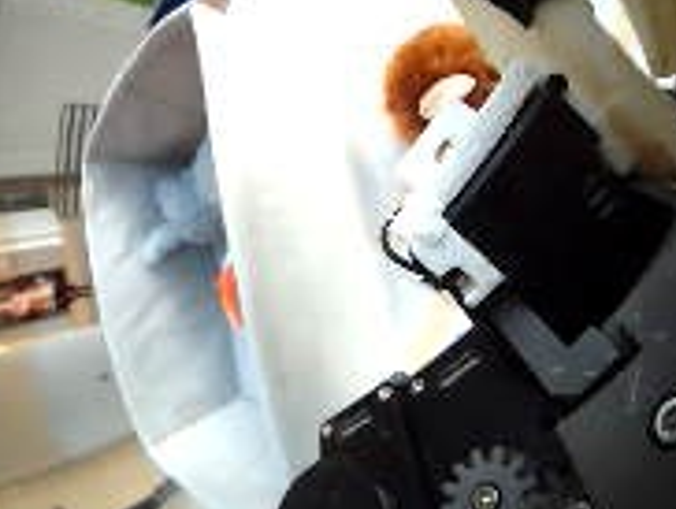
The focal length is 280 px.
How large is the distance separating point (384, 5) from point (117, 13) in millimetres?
1329

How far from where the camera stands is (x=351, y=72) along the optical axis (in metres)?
0.22

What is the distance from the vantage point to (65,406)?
2.05 meters

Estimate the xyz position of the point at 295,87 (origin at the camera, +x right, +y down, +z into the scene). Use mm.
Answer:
(-23, -101, 153)

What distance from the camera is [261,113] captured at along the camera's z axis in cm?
12.1

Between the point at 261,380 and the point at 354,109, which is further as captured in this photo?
the point at 354,109

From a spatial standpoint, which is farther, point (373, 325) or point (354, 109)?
point (354, 109)

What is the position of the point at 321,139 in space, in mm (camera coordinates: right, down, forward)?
(-9, -72, 170)

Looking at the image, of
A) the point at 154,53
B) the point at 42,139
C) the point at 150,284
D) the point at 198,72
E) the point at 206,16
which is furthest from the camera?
the point at 42,139

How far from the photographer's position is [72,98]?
719 mm

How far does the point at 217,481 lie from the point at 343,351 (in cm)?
18.9

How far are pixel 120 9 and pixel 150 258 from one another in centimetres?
132.4

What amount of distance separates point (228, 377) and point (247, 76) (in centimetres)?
34.3

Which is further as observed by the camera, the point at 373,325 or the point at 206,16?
the point at 373,325

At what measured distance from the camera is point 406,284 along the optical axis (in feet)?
0.77

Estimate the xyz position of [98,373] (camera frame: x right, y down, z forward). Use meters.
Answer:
(-3.058, 1.634, 2.696)

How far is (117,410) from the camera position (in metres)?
2.44

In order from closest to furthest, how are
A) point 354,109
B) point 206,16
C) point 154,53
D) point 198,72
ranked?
point 206,16, point 154,53, point 198,72, point 354,109

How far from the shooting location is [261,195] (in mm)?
114

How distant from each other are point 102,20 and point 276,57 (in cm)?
133.9

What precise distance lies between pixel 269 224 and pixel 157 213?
9.44 inches

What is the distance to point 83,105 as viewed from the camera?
2.279 feet

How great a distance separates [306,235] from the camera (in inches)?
5.49
